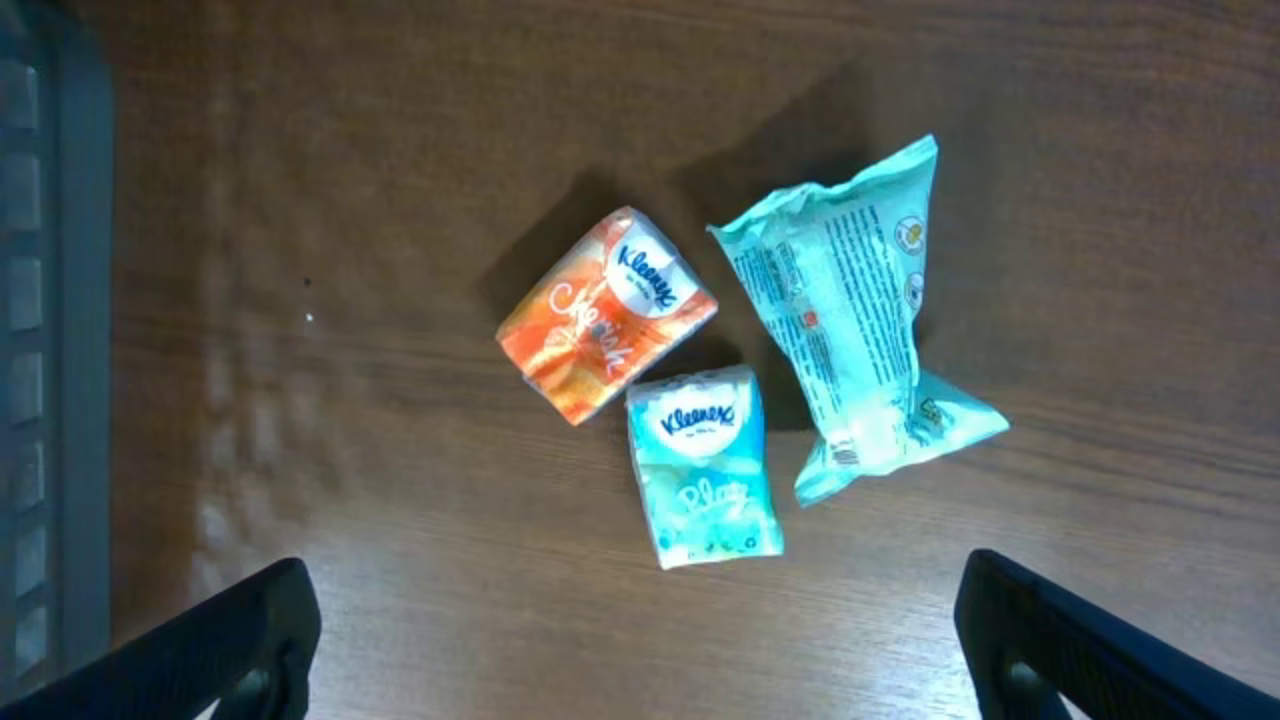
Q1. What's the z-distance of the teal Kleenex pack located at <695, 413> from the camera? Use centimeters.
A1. The teal Kleenex pack located at <695, 413> sits about 25.1 centimeters away.

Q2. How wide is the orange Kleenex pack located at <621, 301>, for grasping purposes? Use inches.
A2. I'd put it at 2.1 inches.

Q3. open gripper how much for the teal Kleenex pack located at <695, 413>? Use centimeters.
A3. It measures about 5.0 centimeters.

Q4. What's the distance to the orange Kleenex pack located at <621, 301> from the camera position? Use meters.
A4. It's about 0.251 meters away.

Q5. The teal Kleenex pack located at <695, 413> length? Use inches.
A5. It comes to about 3.0 inches.

